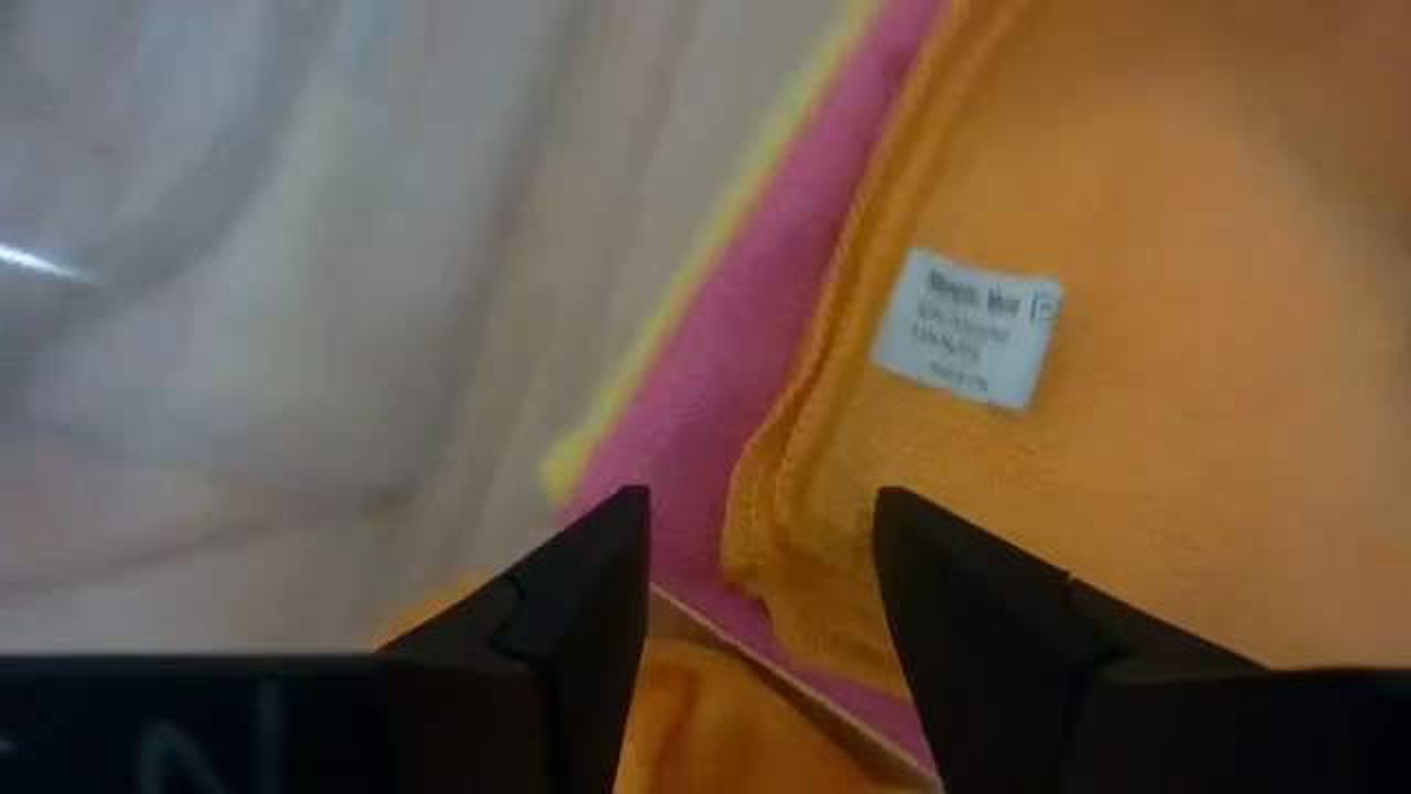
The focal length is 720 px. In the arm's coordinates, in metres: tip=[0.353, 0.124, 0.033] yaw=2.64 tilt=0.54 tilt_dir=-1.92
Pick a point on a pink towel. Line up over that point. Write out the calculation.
Pink towel: at (739, 312)
Going straight down, the gripper lands at: (778, 529)
Offset right in the image ~ -0.007 m
Offset up in the image ~ 0.042 m
Image right, in the arm's axes = (cos(yaw), sin(yaw)) = (cos(2.64), sin(2.64)) = (-0.877, 0.481)
Image up, in the arm's axes = (-sin(yaw), cos(yaw)) = (-0.481, -0.877)
Move = offset right * image right + offset up * image up = -0.007 * (-0.877, 0.481) + 0.042 * (-0.481, -0.877) = (-0.014, -0.040) m
Target = tip + move = (0.353, 0.124) + (-0.014, -0.040) = (0.339, 0.084) m
Length of the move = sqrt((-0.014)**2 + (-0.040)**2) = 0.042 m
Lined up before the move (within 0.02 m)? 0.042 >= 0.02, so no
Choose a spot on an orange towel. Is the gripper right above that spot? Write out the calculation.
Orange towel: at (772, 508)
Going straight down, the gripper lands at: (778, 529)
Offset right in the image ~ -0.001 m
Offset up in the image ~ 0.004 m
Image right, in the arm's axes = (cos(yaw), sin(yaw)) = (cos(2.64), sin(2.64)) = (-0.877, 0.481)
Image up, in the arm's axes = (-sin(yaw), cos(yaw)) = (-0.481, -0.877)
Move = offset right * image right + offset up * image up = -0.001 * (-0.877, 0.481) + 0.004 * (-0.481, -0.877) = (-0.001, -0.004) m
Target = tip + move = (0.353, 0.124) + (-0.001, -0.004) = (0.352, 0.120) m
Length of the move = sqrt((-0.001)**2 + (-0.004)**2) = 0.004 m
Lined up (within 0.02 m)? 0.004 < 0.02, so yes
